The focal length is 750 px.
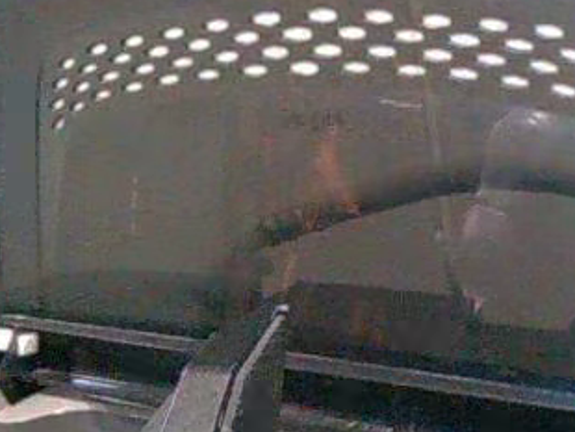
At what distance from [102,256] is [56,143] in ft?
0.19

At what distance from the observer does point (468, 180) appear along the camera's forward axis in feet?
0.91

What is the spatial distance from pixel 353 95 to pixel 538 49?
75mm

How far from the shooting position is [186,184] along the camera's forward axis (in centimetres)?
34.5

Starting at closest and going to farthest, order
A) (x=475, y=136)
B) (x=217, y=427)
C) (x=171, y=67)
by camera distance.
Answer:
(x=217, y=427) < (x=475, y=136) < (x=171, y=67)

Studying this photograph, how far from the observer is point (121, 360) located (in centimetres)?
36.0

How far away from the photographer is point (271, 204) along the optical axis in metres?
0.33

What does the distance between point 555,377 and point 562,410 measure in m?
0.02

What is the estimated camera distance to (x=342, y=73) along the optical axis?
0.30 metres

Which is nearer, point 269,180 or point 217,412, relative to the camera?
point 217,412

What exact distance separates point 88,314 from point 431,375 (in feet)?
0.60

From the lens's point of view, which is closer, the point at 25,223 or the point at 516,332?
the point at 516,332

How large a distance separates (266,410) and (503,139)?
19.6cm

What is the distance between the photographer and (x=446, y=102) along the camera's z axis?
277 millimetres

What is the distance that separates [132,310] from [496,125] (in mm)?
198

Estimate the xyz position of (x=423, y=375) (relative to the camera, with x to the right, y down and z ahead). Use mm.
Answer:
(52, 61, 280)

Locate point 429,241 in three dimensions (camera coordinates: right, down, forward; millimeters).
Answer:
(56, 10, 290)

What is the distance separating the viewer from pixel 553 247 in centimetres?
26.4

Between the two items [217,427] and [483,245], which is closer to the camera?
[217,427]

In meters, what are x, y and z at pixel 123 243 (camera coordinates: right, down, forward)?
(-0.077, 0.013, 0.368)

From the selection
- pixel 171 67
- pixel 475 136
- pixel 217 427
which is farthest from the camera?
pixel 171 67

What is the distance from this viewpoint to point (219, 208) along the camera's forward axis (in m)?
0.34

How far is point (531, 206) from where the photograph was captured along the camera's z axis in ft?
0.87
